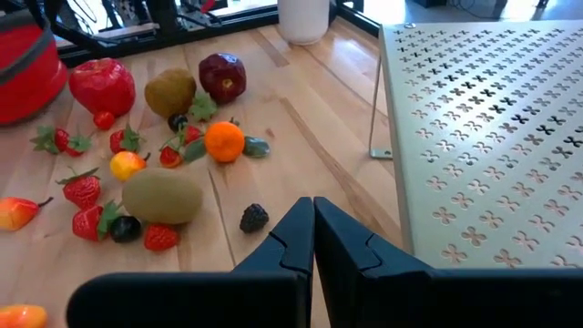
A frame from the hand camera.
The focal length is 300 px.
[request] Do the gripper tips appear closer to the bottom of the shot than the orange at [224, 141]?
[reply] yes
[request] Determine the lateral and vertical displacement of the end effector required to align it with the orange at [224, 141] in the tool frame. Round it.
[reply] left 8cm / down 3cm
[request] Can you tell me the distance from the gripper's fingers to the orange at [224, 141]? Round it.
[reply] roughly 23cm
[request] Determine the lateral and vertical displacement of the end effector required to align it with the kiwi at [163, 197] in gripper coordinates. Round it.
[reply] left 12cm / down 6cm
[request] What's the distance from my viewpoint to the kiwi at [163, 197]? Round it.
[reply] roughly 26cm
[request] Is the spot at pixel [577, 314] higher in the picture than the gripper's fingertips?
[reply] no
